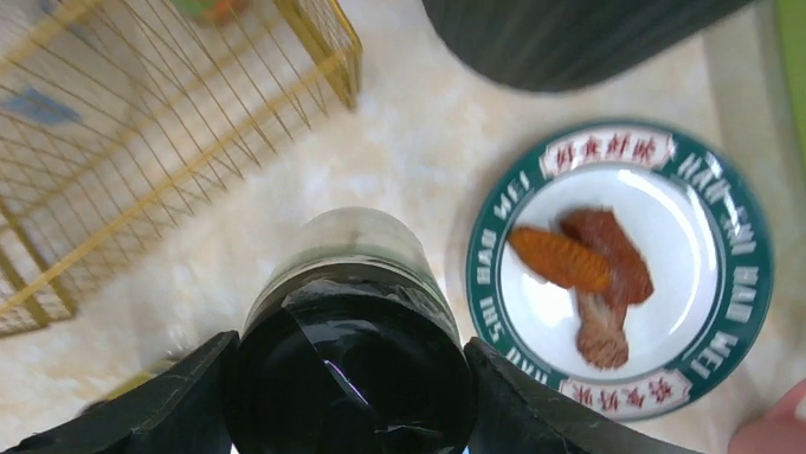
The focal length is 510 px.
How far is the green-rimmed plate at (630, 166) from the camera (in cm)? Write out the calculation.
Actual size: about 19.9 cm
Edge pixels: (489, 194), (758, 332)
Size in pixels = sqrt((758 - 489)^2 + (332 - 194)^2) = 302 px
Depth = focal length * actual size / size in pixels = 510 * 19.9 / 302 = 33.6 cm
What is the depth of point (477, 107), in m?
0.355
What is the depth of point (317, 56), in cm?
35.2
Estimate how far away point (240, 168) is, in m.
0.364
